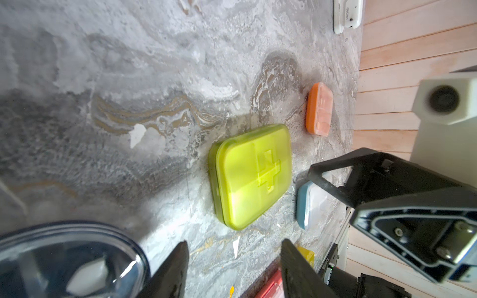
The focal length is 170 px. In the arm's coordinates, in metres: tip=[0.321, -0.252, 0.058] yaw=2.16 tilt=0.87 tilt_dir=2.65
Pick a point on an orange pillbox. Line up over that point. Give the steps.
Orange pillbox: pixel (318, 108)
Where the gripper would land: (193, 220)
Gap right in the image ≈ 0.190 m
Gap up in the image ≈ 0.094 m
Image right, in the arm's axes = (cos(yaw), sin(yaw)) = (cos(2.16), sin(2.16)) = (-0.556, 0.831)
Image up, in the arm's axes = (-sin(yaw), cos(yaw)) = (-0.831, -0.556)
Move = gap right × image right + gap up × image up = 0.190 × (-0.556, 0.831) + 0.094 × (-0.831, -0.556) = (-0.184, 0.106) m
New position = tip + move = (0.321, -0.252) + (-0.184, 0.106) = (0.137, -0.146) m
Length of the move = √((-0.184)² + 0.106²) = 0.212 m
Lined up before the move (within 0.02 m)? 0.212 ≥ 0.02, so no
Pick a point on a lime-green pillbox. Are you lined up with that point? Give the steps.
Lime-green pillbox: pixel (251, 175)
Where the gripper would land: (193, 220)
Gap right in the image ≈ 0.038 m
Gap up in the image ≈ 0.029 m
Image right, in the arm's axes = (cos(yaw), sin(yaw)) = (cos(2.16), sin(2.16)) = (-0.556, 0.831)
Image up, in the arm's axes = (-sin(yaw), cos(yaw)) = (-0.831, -0.556)
Move = gap right × image right + gap up × image up = 0.038 × (-0.556, 0.831) + 0.029 × (-0.831, -0.556) = (-0.045, 0.015) m
New position = tip + move = (0.321, -0.252) + (-0.045, 0.015) = (0.276, -0.237) m
Length of the move = √((-0.045)² + 0.015²) = 0.047 m
Lined up (within 0.02 m)? 0.047 ≥ 0.02, so no
